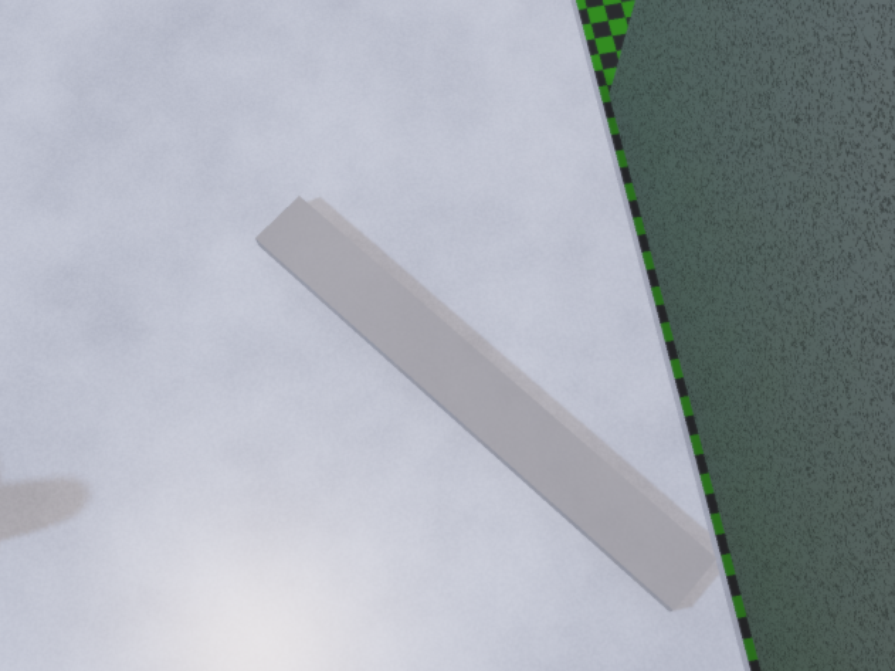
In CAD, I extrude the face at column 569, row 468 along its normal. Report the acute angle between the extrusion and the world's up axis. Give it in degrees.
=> 0°.
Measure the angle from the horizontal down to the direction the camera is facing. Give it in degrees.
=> 73°.
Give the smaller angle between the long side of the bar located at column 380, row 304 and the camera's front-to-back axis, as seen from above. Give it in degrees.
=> 48°.
